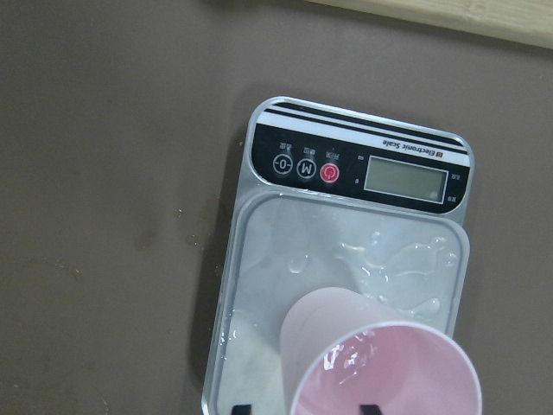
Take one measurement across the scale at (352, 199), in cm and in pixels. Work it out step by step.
True size: about 14.5 cm
Opposite edges: (227, 252), (460, 292)
Apparent size = sqrt((460 - 227)^2 + (292 - 252)^2) = 236 px
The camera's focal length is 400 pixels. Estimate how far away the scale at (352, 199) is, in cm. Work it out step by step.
Depth = focal length * true size / apparent size = 400 * 14.5 / 236 = 24.6 cm
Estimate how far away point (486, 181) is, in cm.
28.6
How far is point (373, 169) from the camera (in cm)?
24.8
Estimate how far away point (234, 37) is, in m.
0.25
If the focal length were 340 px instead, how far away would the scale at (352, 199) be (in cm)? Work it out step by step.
Depth = focal length * true size / apparent size = 340 * 14.5 / 236 = 20.9 cm
